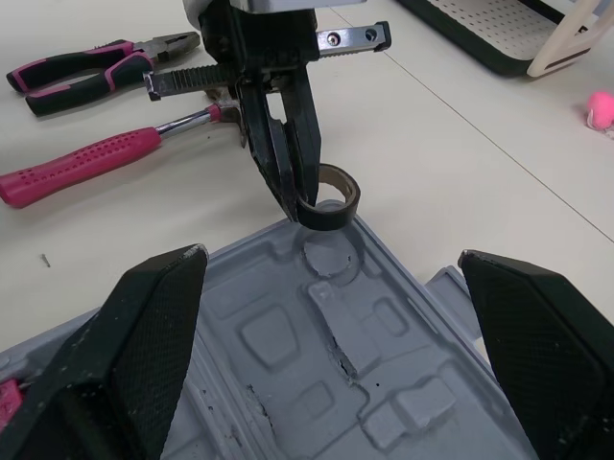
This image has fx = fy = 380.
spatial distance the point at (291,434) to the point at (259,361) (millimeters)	38
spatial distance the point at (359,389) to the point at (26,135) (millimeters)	285
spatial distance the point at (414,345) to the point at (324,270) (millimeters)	66
